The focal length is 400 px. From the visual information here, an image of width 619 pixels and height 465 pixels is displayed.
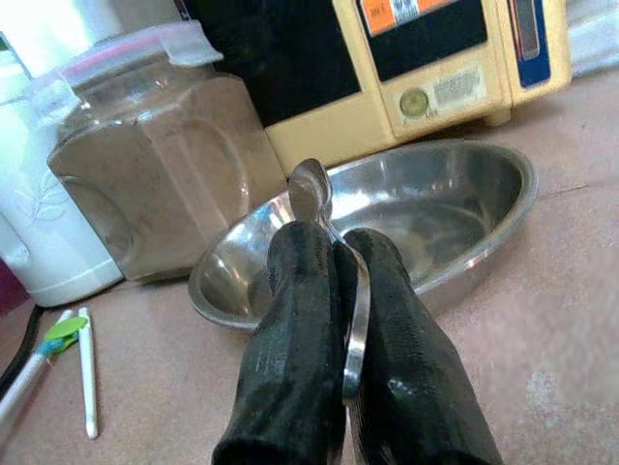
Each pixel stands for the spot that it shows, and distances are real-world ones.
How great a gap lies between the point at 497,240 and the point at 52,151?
0.26 m

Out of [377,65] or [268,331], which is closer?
[268,331]

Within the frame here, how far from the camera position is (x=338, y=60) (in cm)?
27.1

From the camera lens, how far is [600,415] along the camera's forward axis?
0.10 metres

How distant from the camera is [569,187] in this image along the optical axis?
0.625ft

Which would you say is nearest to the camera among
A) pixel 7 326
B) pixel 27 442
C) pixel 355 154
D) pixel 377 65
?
pixel 27 442

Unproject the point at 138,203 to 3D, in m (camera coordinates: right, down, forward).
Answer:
(-0.109, -0.018, 0.242)

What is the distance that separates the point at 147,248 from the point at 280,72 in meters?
0.16

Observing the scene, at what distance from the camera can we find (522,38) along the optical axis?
0.25m

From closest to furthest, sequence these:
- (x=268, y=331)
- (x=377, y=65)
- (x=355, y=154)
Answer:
(x=268, y=331)
(x=377, y=65)
(x=355, y=154)

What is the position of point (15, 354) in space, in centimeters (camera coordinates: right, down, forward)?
(-20.8, 8.6, 27.1)

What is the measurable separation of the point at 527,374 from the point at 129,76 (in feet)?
0.79

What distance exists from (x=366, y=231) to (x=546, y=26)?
0.770 ft

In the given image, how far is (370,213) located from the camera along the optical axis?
0.23 meters

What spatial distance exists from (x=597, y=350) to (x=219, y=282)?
0.523 feet

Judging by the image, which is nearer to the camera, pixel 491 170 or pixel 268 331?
pixel 268 331

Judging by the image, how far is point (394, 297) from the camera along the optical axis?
0.07m

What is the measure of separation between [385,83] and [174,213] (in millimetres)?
168

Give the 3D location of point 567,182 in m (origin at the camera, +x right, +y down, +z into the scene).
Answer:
(0.129, -0.025, 0.196)

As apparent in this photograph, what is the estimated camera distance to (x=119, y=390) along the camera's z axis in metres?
0.19

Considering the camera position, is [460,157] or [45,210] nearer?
[460,157]

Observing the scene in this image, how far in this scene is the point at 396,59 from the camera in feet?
0.86

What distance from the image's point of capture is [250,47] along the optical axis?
28.3 centimetres
